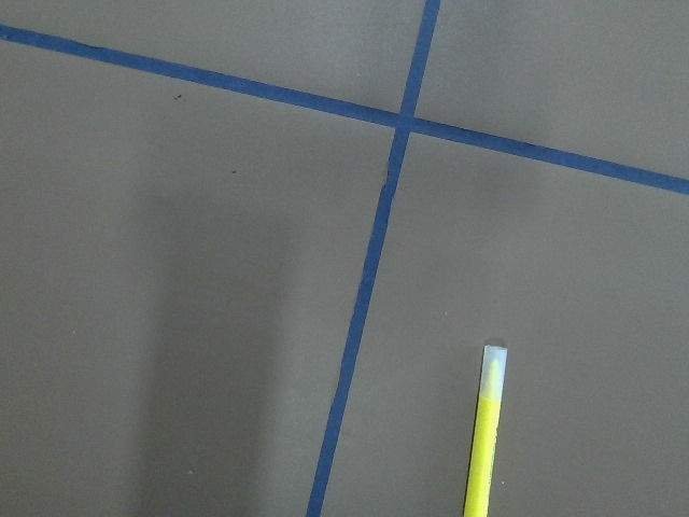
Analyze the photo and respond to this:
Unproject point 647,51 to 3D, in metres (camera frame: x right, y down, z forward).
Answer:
(0.211, -0.144, 0.347)

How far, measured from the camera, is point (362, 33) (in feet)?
1.139

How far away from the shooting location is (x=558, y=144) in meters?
0.349

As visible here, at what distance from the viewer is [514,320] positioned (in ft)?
1.160

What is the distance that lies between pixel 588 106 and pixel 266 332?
277 mm

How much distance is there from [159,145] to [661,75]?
14.00 inches

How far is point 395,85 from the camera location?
1.143 feet

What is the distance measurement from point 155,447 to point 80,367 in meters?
0.079

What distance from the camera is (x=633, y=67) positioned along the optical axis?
0.347m

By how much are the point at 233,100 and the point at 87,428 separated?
256mm

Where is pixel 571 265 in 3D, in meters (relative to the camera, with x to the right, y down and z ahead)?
(0.159, 0.006, 0.352)

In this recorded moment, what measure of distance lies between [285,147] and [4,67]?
0.206m

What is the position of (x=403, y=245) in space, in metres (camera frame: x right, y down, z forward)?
(0.041, -0.008, 0.352)

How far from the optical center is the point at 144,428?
35.8 cm

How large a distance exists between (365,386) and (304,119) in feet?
0.637

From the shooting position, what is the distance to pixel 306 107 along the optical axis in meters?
0.349

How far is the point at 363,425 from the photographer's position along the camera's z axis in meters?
0.357

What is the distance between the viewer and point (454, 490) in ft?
1.175
